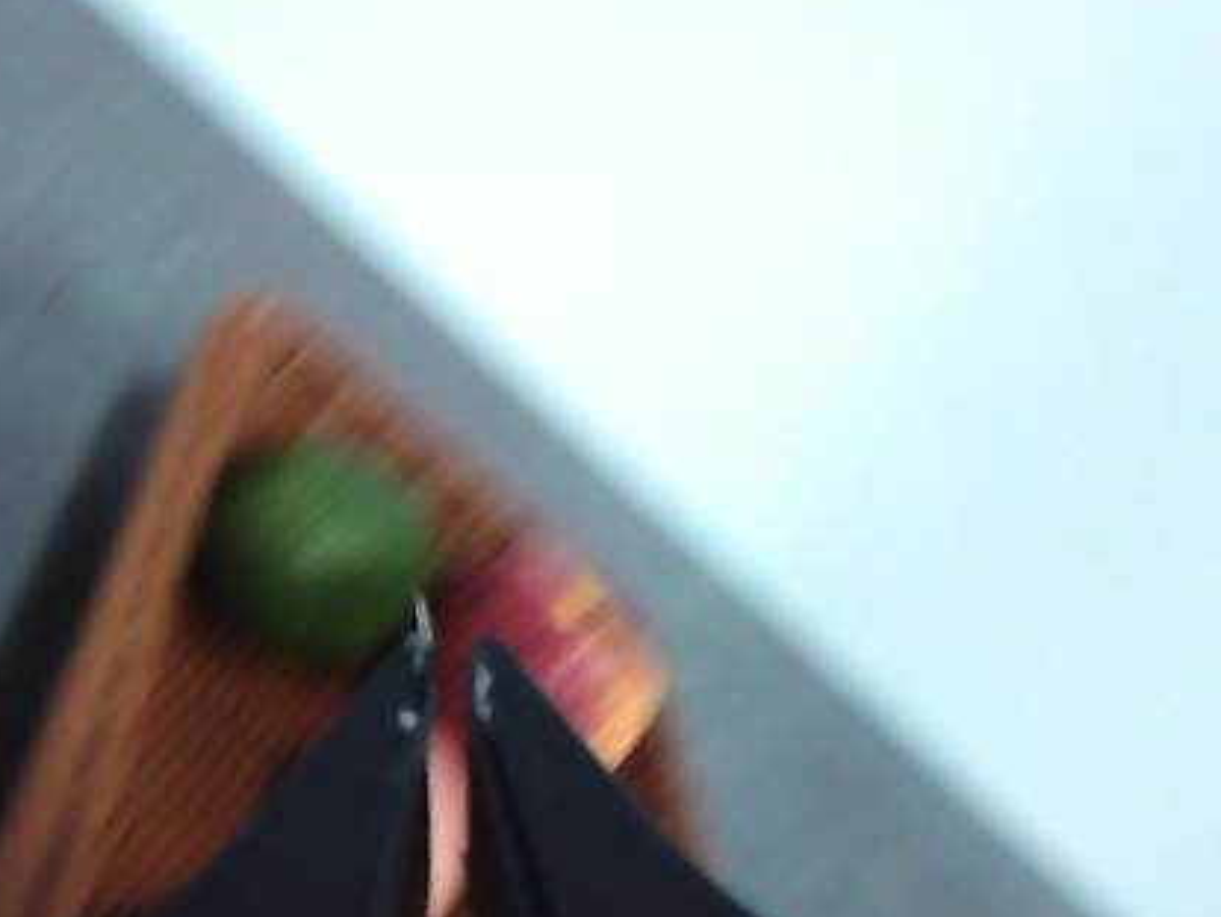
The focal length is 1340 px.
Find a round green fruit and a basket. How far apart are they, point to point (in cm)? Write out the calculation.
Round green fruit: at (317, 541), depth ≈ 34.9 cm
Basket: at (172, 732), depth ≈ 31.4 cm
Offset in the image plane ≈ 5.0 cm
Depth offset = 34.9 - 31.4 = 3.5 cm
Straight-line distance = √(offset in the image plane² + depth offset²) = √(5.0² + 3.5²) = 6.1 cm
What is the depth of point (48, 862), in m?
0.202
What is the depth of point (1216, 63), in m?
0.698
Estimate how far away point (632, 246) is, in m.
0.754
